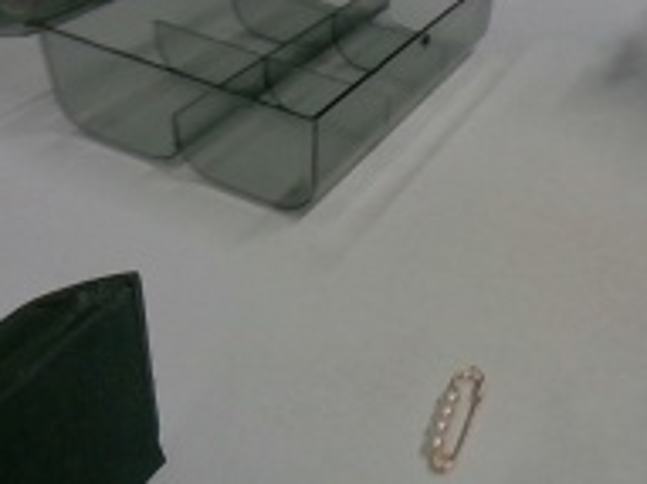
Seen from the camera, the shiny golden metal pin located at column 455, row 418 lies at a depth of 21.6 centimeters.
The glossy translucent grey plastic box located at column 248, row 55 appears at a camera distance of 32.9 centimeters.
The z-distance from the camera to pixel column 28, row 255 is 26.9 centimeters.
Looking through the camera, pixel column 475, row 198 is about 30.0 centimeters away.
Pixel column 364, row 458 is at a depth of 20.5 centimeters.
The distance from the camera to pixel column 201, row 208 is 29.0 centimeters.
